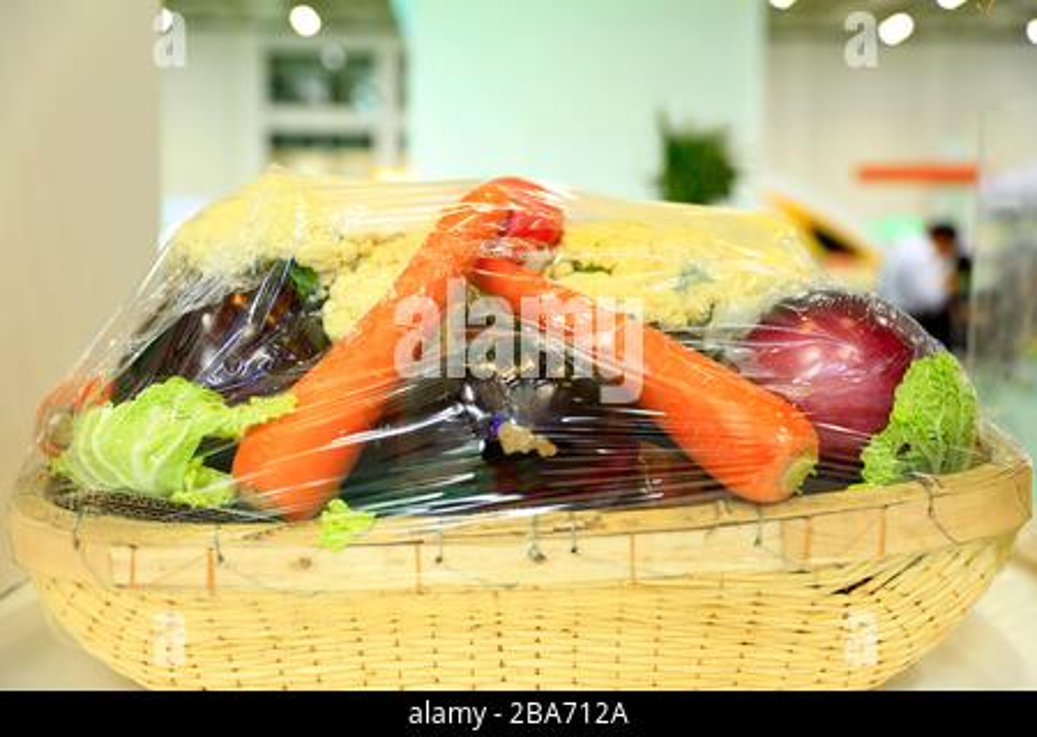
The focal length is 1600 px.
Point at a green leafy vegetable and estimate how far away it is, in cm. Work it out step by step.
Position in the image: (162, 443)
Edges: (54, 464), (293, 406)
Span in pixels = sqrt((293 - 54)^2 + (464 - 406)^2) = 246 px
Real span: about 12.8 cm
Depth = focal length * real span / span in pixels = 1600 * 12.8 / 246 = 83.3 cm
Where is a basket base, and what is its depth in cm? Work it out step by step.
Position in the image: (540, 632)
Edges: (77, 639), (989, 583)
Span in pixels = sqrt((989 - 77)^2 + (639 - 583)^2) = 914 px
Real span: about 47.3 cm
Depth = focal length * real span / span in pixels = 1600 * 47.3 / 914 = 82.8 cm
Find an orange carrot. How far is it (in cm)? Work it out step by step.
Position in the image: (680, 390)
Edges: (482, 259), (805, 475)
Span in pixels = sqrt((805 - 482)^2 + (475 - 259)^2) = 389 px
Real span: about 20.1 cm
Depth = focal length * real span / span in pixels = 1600 * 20.1 / 389 = 82.7 cm
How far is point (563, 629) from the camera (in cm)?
82.3
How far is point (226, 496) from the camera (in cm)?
81.9
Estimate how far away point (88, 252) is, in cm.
111.1
